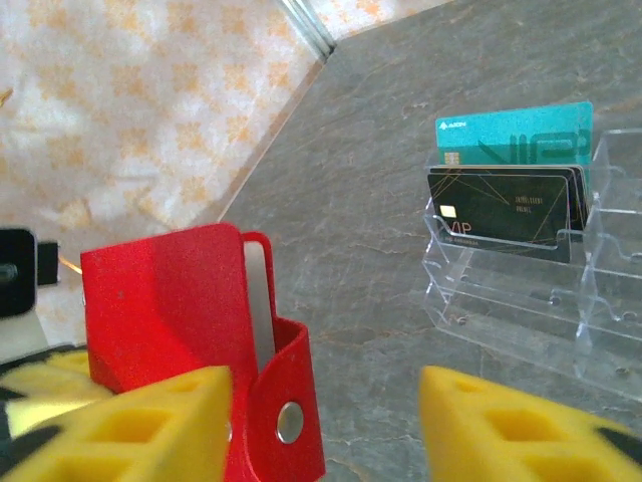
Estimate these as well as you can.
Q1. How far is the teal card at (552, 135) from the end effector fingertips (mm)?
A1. 194 mm, roughly.

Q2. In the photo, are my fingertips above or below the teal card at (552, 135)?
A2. In the photo, the fingertips are below the teal card at (552, 135).

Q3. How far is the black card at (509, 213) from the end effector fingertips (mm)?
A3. 185 mm, roughly.

